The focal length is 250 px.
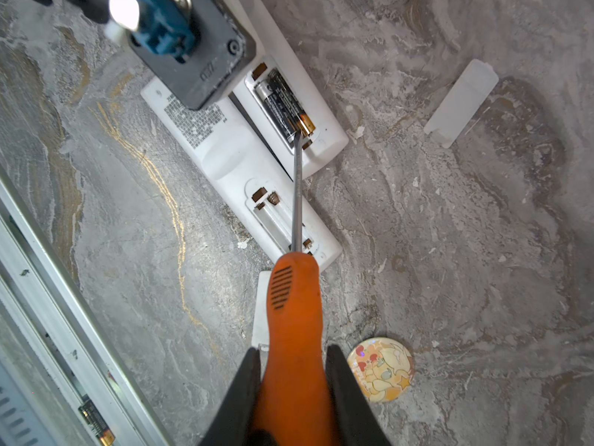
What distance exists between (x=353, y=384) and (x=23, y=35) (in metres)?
0.31

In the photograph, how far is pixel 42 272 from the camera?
206 millimetres

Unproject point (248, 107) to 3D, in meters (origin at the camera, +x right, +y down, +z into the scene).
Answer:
(-0.035, -0.078, 0.177)

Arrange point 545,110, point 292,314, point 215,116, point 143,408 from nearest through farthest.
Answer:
1. point 292,314
2. point 215,116
3. point 545,110
4. point 143,408

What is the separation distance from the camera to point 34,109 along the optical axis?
18.9 cm

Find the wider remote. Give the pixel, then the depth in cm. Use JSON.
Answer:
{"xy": [226, 162], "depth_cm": 17.8}

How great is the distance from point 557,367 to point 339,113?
0.909 feet

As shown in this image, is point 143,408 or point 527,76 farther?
point 143,408

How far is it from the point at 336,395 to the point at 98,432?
27.8 cm

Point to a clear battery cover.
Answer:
(462, 103)

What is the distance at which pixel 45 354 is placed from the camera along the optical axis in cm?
21.5

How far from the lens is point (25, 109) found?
0.19m

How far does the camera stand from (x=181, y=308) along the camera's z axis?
0.695ft

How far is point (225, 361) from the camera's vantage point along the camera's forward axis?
21.9cm

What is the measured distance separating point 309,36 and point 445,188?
0.15m

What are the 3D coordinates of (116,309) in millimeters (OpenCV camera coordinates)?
(-156, 70, 211)

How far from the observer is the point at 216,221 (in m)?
0.20

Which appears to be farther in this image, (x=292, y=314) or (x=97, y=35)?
(x=97, y=35)

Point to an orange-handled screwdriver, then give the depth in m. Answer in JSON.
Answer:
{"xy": [295, 309], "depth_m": 0.079}

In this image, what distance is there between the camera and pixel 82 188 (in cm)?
19.8

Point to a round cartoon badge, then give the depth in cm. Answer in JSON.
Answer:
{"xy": [380, 370], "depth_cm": 21.5}

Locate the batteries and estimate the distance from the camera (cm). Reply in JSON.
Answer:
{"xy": [282, 104], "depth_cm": 17.3}
